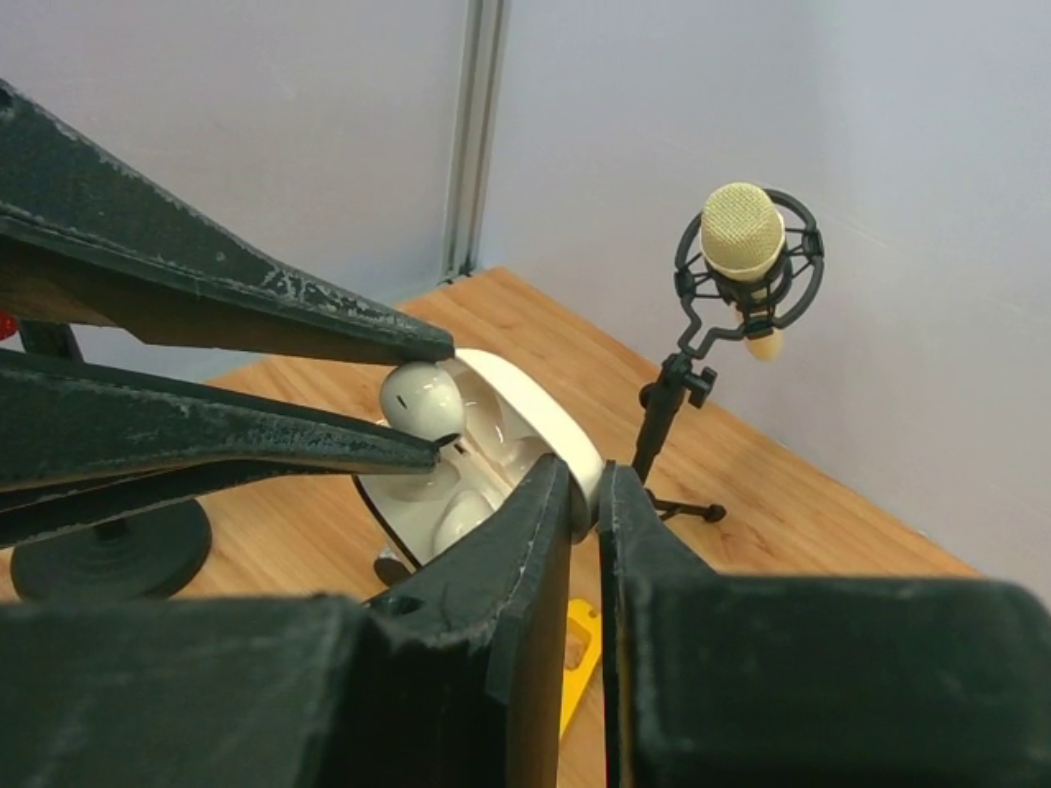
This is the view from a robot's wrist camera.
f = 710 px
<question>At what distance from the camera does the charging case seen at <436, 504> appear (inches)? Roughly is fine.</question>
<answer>Depth: 6 inches.</answer>
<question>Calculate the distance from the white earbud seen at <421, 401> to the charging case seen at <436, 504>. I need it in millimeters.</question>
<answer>About 24 millimeters.</answer>
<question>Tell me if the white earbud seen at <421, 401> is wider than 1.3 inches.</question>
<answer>no</answer>
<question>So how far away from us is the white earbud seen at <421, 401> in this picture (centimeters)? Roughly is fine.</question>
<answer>Somewhere near 13 centimeters.</answer>
